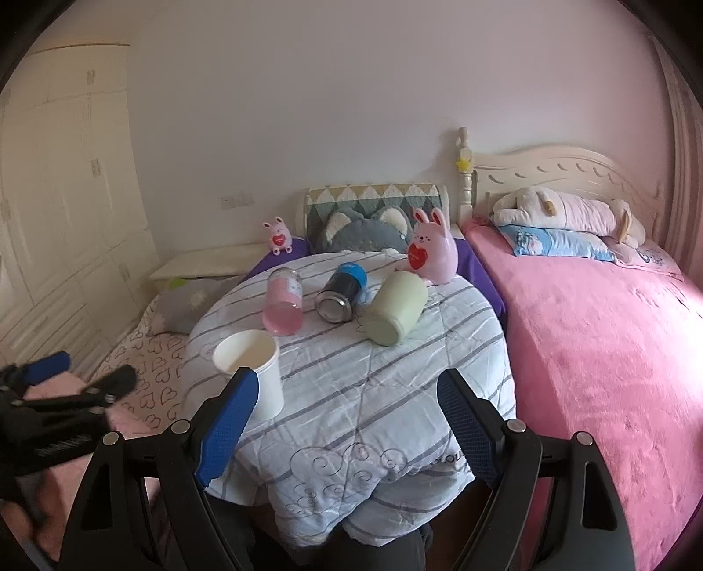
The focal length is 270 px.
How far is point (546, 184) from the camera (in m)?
1.06
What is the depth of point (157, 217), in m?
1.68
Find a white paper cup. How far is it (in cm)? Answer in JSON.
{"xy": [255, 349], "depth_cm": 28.0}
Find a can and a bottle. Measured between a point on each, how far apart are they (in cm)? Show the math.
Can: at (338, 298), depth: about 42.7 cm
Bottle: at (281, 318), depth: about 41.7 cm
Gap in the image plane: about 9.3 cm
Depth gap = 42.7 - 41.7 = 1.0 cm
Straight-line distance = sqrt(gap in the image plane^2 + depth gap^2) = sqrt(9.3^2 + 1.0^2) = 9.4 cm
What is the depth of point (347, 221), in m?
1.16
